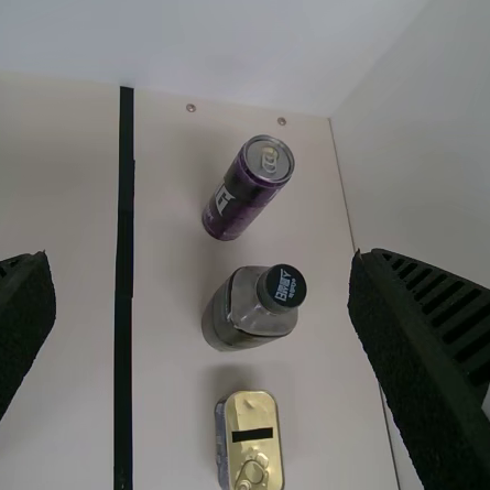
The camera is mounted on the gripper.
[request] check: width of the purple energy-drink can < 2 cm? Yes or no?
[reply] no
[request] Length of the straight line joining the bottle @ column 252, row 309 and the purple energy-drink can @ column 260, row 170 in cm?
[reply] roughly 13.4 cm
